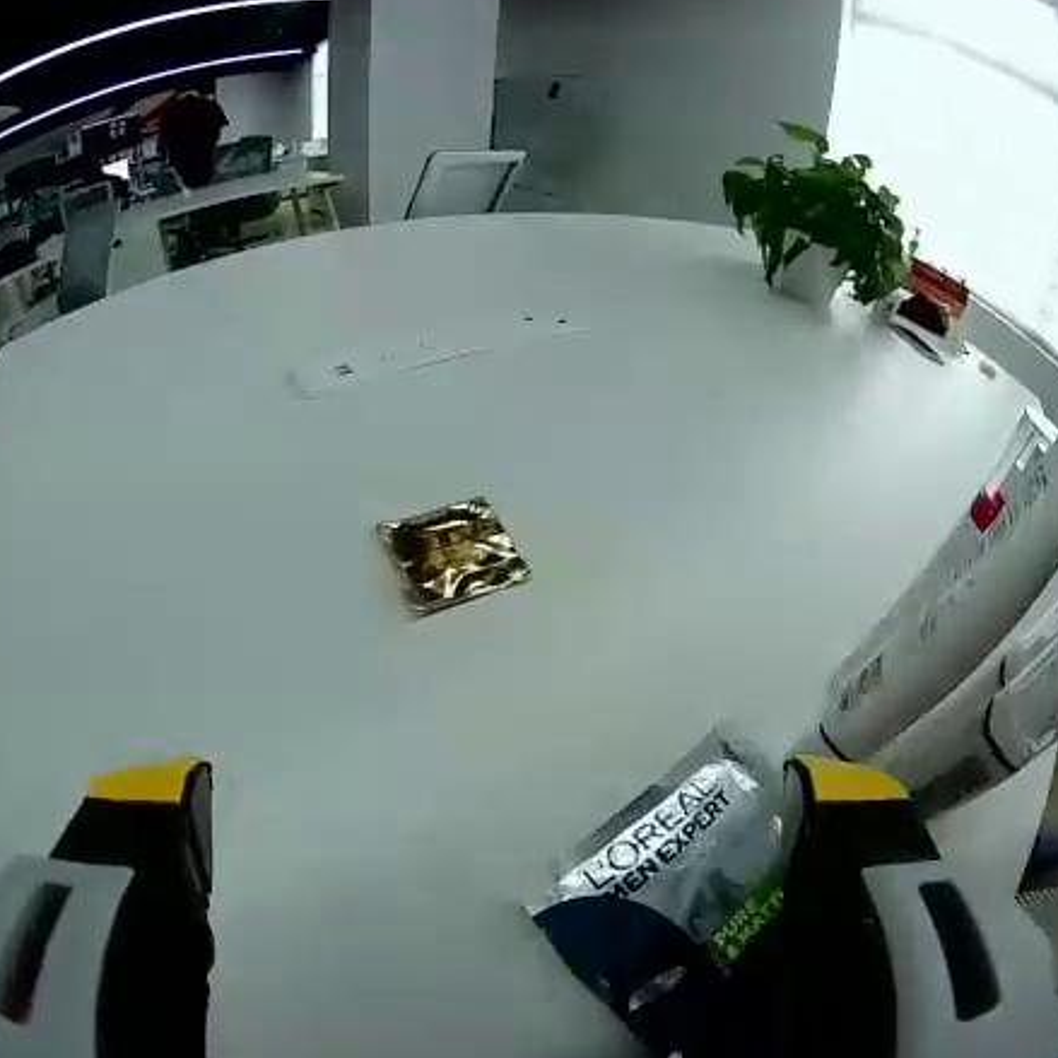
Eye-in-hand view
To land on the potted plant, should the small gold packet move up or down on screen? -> up
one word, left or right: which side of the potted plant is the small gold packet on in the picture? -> left
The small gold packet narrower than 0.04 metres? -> no
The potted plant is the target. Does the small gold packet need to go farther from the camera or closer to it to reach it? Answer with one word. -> farther
